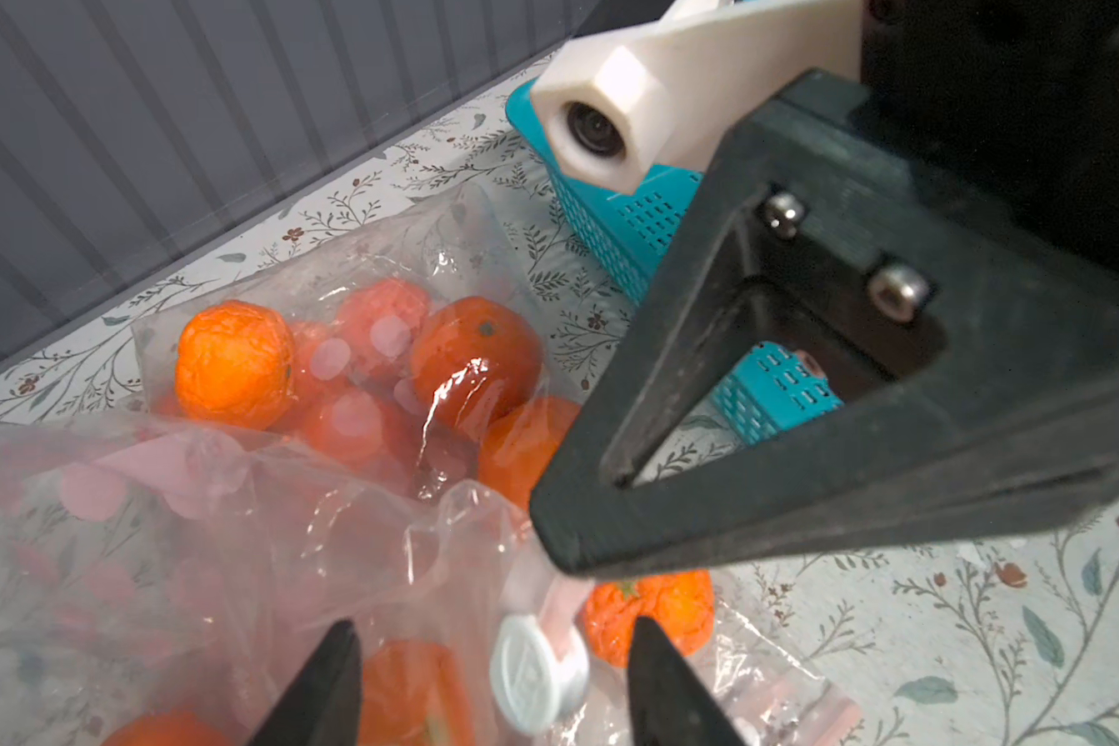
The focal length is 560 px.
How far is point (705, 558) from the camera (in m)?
0.082
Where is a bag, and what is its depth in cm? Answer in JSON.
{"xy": [376, 347], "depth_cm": 33.8}
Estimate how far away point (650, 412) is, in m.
0.093
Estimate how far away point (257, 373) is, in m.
0.279
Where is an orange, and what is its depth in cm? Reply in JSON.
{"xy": [237, 347], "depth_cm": 27.9}
